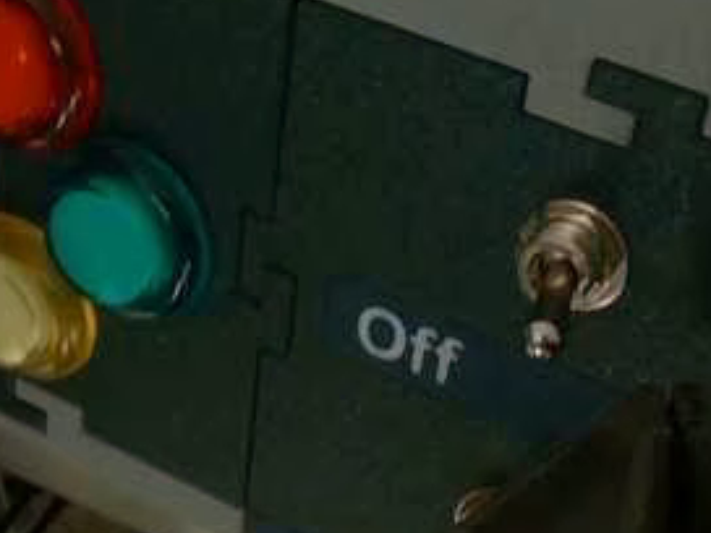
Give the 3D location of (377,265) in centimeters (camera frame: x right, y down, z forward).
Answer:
(0.4, 0.0, 18.1)

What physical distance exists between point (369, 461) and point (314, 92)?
0.217ft

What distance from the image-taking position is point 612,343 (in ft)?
0.533

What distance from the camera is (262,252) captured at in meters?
0.193

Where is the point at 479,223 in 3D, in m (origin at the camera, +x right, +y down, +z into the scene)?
(0.019, -0.006, 0.167)

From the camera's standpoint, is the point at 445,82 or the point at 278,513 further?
the point at 278,513

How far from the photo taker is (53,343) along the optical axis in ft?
0.725

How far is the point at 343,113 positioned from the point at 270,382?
55 mm

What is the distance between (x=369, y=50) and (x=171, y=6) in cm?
3.5

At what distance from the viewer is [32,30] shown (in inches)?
7.56

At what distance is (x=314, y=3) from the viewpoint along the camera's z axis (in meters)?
0.168

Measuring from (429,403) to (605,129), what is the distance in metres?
0.060

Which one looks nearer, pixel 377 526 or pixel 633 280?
pixel 633 280

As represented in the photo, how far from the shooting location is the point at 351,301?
0.187 m

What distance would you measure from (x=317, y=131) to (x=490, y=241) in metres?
0.032

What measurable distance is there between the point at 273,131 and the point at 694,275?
70 millimetres

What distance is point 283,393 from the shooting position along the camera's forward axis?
0.203m

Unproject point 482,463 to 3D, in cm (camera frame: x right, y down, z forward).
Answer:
(2.2, 3.3, 18.6)

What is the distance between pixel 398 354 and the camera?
0.186 m

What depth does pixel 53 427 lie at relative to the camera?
241 mm

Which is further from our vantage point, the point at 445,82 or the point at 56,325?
the point at 56,325
